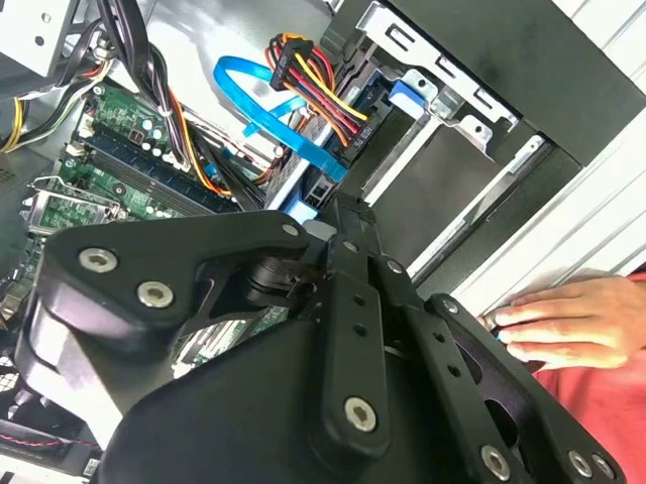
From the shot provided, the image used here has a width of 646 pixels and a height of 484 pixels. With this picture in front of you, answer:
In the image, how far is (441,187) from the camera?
26.5 cm

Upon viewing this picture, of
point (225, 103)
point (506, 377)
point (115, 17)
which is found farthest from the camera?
point (225, 103)

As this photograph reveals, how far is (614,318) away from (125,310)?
46.8 centimetres

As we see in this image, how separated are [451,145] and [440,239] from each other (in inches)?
4.29

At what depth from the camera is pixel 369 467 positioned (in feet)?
0.20

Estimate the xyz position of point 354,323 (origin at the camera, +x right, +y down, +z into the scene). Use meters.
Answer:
(0.007, 0.018, 0.086)

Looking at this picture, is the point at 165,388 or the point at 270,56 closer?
the point at 165,388

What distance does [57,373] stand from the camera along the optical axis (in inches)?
2.85

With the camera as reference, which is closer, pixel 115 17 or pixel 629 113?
pixel 629 113

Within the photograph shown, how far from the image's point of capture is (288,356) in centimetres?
7.9

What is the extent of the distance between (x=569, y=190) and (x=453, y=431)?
389 mm

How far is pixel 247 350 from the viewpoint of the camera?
76mm

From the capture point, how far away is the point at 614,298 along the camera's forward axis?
0.41 meters

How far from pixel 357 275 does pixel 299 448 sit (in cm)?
5.9

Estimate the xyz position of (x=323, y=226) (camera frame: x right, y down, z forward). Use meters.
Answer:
(0.001, -0.005, 0.142)

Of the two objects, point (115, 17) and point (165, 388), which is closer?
point (165, 388)

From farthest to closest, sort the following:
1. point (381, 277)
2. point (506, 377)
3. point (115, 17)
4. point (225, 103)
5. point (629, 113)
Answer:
point (225, 103), point (115, 17), point (629, 113), point (381, 277), point (506, 377)

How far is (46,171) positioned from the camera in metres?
0.34

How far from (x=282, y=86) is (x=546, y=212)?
32.2 centimetres

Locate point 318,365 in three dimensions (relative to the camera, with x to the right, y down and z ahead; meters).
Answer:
(-0.001, 0.024, 0.075)

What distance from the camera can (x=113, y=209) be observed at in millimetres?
362

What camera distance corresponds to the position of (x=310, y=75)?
184mm

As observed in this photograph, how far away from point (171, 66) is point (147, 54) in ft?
0.36
